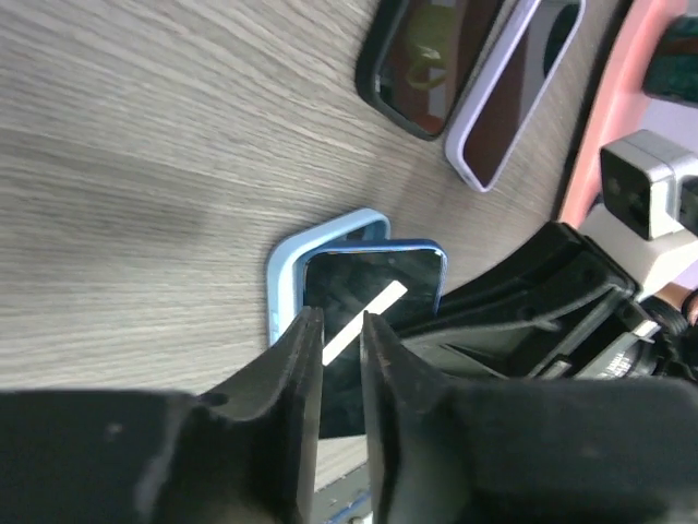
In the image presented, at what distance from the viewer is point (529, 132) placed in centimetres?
36.1

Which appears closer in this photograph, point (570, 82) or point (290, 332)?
point (290, 332)

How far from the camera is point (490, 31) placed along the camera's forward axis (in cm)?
22.3

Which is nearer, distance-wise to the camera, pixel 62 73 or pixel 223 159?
pixel 62 73

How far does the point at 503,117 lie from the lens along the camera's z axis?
27.9cm

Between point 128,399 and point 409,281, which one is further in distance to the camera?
point 409,281

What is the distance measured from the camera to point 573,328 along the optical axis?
0.686 feet

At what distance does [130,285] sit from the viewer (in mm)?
145

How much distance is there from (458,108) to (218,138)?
16.3cm

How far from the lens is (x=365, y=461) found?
1.359 feet

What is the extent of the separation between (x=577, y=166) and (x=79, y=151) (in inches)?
19.16

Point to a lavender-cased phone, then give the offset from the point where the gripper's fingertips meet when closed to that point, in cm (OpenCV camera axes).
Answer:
(519, 88), offset (11.5, -13.4, 13.1)

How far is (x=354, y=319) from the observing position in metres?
0.216

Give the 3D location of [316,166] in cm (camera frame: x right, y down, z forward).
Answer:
(-1.5, -4.3, 18.7)

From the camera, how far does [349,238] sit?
0.210 meters

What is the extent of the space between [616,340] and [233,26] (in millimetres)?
213

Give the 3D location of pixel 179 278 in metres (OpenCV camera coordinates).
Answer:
(-0.063, 0.005, 0.159)
